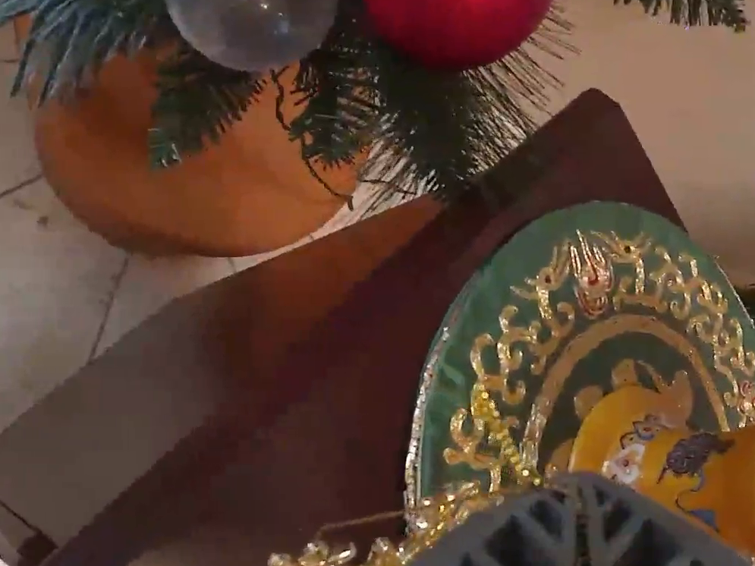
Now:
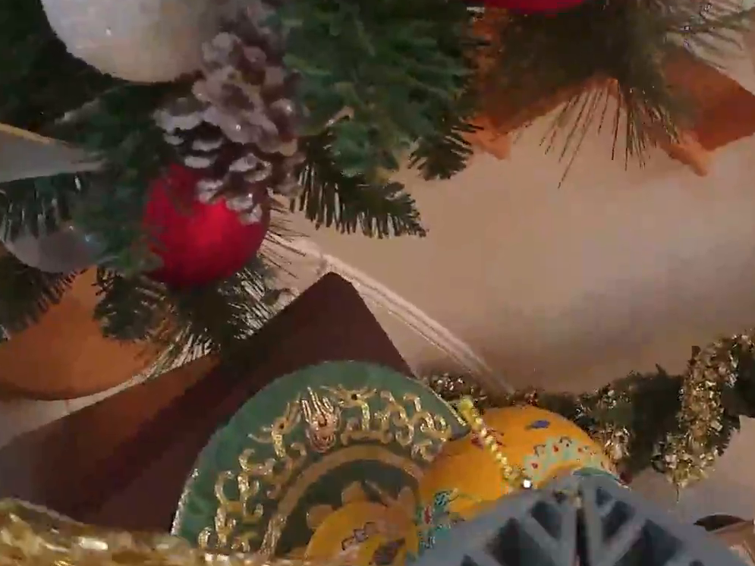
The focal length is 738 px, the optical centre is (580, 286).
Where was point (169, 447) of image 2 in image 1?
[410, 296]
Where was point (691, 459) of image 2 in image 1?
out of view
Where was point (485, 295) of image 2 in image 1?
[674, 171]
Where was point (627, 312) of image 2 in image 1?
out of view
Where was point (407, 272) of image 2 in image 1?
hidden
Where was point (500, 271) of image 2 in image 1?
[695, 144]
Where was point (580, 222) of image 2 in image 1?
out of view
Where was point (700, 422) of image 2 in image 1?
out of view
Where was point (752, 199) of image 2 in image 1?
out of view
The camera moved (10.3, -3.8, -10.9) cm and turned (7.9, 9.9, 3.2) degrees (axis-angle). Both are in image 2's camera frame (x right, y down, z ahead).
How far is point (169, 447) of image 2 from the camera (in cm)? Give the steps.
In image 1: (410, 296)
Lens distortion: too large to triangulate
Estimated depth ≈ 36.1 cm
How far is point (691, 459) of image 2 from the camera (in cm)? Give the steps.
In image 1: out of view, so can't triangulate
Estimated depth ≈ 105.9 cm
